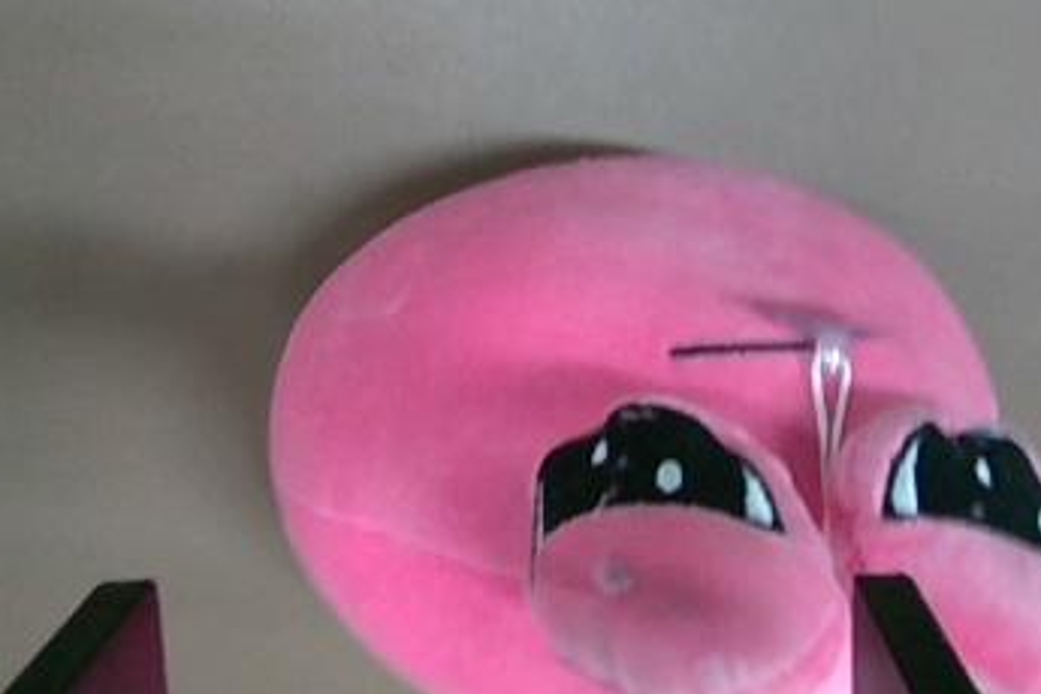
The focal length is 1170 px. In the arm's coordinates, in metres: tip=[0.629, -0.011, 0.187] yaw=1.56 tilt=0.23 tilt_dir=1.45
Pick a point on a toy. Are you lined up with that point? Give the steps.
Toy: pixel (611, 442)
Going straight down, the gripper lands at: (442, 413)
Offset right in the picture ≈ 0.025 m
Offset up in the picture ≈ 0.006 m (as if seen from straight overhead; perspective puts the point's pixel below the landing spot)
Picture right, in the arm's axes = (cos(yaw), sin(yaw)) = (cos(1.56), sin(1.56)) = (0.011, 1.000)
Picture up, in the arm's axes = (-sin(yaw), cos(yaw)) = (-1.000, 0.011)
Move = offset right × picture right + offset up × picture up = 0.025 × (0.011, 1.000) + 0.006 × (-1.000, 0.011) = (-0.006, 0.025) m
Target = tip + move = (0.629, -0.011) + (-0.006, 0.025) = (0.623, 0.014) m
Distance to move = √((-0.006)² + 0.025²) = 0.026 m
Lined up (within 0.02 m)? 0.026 ≥ 0.02, so no
